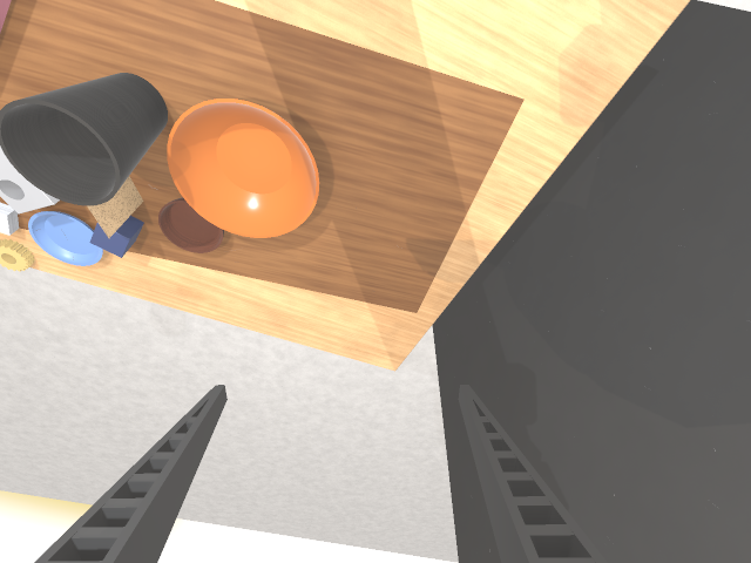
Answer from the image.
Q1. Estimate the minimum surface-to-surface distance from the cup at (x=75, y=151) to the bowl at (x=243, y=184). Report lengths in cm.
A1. 1.1

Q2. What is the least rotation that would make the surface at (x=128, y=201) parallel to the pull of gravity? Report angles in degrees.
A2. 0

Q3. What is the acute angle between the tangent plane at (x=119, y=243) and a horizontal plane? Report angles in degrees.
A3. 1

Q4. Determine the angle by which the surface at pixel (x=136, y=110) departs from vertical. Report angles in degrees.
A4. 6

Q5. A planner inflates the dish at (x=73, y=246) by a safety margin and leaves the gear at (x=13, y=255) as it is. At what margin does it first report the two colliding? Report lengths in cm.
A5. 3.2

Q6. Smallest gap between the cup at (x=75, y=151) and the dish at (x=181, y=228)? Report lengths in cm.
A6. 5.9

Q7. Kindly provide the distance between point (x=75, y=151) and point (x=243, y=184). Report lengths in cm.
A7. 13.6

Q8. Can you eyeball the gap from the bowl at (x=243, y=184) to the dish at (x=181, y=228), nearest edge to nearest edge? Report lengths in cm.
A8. 1.3

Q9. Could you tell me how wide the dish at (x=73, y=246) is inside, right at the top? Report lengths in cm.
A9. 6.8

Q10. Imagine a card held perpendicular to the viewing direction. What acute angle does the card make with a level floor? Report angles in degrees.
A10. 42

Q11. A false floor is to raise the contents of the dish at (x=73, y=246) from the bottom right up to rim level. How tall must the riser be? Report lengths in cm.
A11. 0.9

